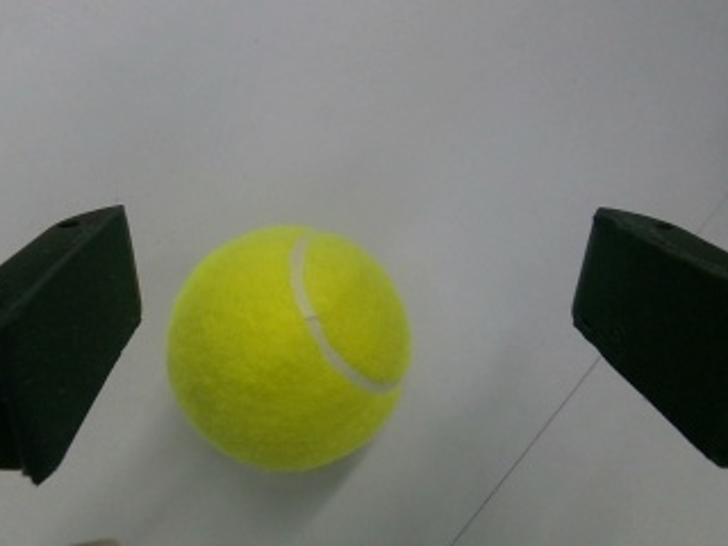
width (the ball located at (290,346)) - 6 centimeters
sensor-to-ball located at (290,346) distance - 11 centimeters
